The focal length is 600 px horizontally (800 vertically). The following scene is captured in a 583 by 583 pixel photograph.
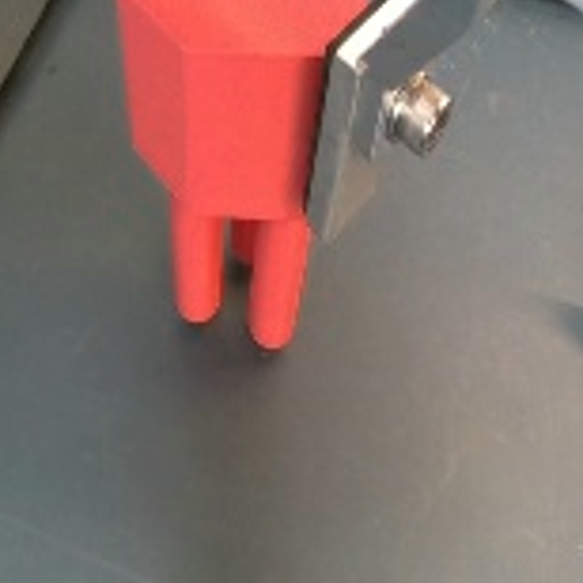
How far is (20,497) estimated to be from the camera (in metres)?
0.177

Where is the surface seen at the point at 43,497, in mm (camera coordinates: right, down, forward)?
(-77, 48, 178)

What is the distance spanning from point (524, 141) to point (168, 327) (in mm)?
164

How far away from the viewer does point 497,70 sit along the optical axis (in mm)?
282

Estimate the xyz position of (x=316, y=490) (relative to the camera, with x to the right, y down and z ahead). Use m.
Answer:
(0.007, 0.046, 0.191)

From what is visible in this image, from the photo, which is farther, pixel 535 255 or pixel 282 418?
pixel 535 255

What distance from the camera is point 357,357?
0.697 ft

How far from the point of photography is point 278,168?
15.4 centimetres

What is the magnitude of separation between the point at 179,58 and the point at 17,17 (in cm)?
16.2

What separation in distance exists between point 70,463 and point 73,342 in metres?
0.033

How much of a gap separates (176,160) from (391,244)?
107 millimetres

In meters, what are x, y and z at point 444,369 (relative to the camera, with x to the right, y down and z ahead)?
(0.052, 0.020, 0.215)

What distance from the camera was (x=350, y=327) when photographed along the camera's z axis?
217 millimetres

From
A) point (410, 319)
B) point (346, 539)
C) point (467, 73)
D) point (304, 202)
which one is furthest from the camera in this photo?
point (467, 73)

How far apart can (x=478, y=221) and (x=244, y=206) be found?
11.9 cm

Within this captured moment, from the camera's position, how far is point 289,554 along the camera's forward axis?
183 millimetres

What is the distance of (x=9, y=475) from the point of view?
18.0 cm

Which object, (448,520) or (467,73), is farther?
(467,73)

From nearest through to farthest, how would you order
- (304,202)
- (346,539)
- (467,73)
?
(304,202) → (346,539) → (467,73)

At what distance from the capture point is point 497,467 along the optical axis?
0.203 meters

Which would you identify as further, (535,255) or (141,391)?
(535,255)

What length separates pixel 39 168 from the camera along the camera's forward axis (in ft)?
0.753

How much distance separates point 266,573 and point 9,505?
8.0cm
